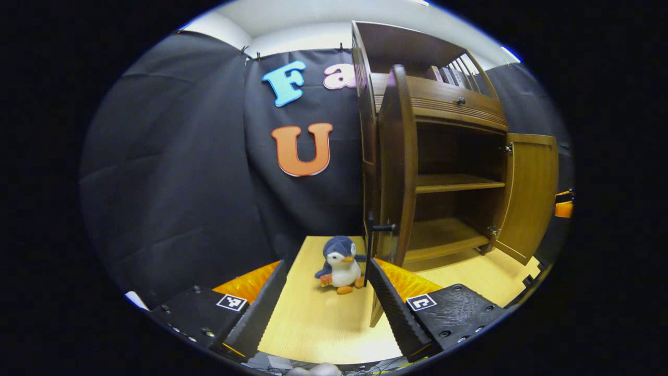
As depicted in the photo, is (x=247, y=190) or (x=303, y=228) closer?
(x=247, y=190)

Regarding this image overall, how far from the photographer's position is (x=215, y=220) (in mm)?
519

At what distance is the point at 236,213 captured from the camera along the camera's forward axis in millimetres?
626

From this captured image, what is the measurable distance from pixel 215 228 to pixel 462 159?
118.2 cm

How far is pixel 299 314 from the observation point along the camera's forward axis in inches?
14.01

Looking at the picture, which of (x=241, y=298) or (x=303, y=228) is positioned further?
(x=303, y=228)

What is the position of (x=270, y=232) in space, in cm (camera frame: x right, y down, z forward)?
(-34.8, 27.2, 86.5)

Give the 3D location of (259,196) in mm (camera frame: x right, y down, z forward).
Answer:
(-378, 39, 809)

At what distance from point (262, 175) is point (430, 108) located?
0.777 meters

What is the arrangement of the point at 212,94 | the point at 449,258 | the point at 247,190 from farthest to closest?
the point at 247,190 → the point at 449,258 → the point at 212,94

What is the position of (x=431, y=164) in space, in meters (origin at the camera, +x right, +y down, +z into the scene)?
(0.474, -0.136, 0.688)

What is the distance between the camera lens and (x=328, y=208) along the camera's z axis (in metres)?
0.879

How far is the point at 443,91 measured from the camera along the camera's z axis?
307 millimetres

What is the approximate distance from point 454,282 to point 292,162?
0.924 m

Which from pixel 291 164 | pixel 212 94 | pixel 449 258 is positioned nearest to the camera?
pixel 212 94

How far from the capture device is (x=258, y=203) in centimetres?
80.6

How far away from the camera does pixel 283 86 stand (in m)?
0.702

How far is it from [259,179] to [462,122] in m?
0.895

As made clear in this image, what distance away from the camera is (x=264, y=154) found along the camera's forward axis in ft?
2.514

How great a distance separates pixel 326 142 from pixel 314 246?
1.912ft

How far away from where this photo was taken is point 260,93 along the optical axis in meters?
0.689

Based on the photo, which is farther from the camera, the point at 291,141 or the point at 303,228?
the point at 303,228

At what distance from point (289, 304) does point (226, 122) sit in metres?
0.809
